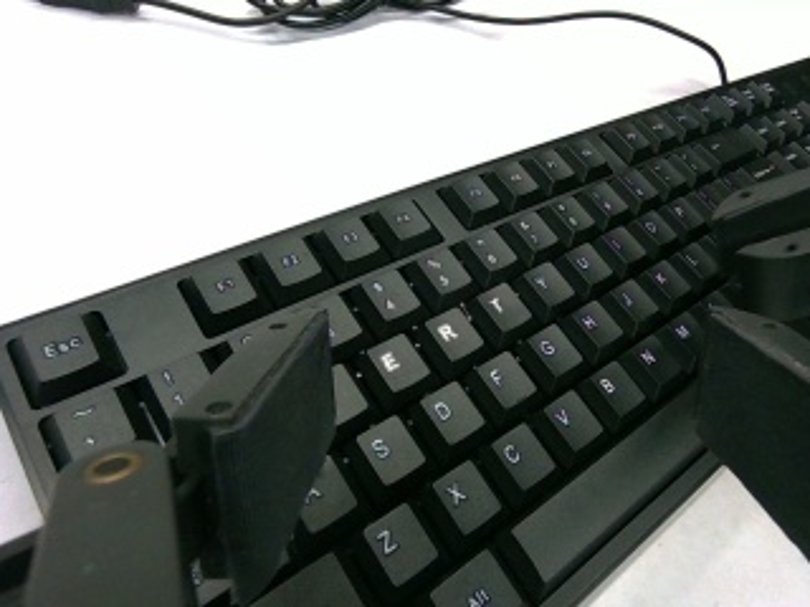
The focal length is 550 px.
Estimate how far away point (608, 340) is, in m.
0.169
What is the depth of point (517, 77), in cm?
27.6
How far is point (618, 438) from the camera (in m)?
0.157
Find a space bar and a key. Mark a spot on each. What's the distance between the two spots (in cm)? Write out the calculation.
Space bar: pixel (558, 537), depth ≈ 13.4 cm
Key: pixel (64, 352), depth ≈ 12.5 cm
Difference in the image plane ≈ 12.3 cm
Depth difference = 13.4 − 12.5 = 0.9 cm
Distance = √(difference in the image plane² + depth difference²) = √(12.3² + 0.9²) = 12.3 cm
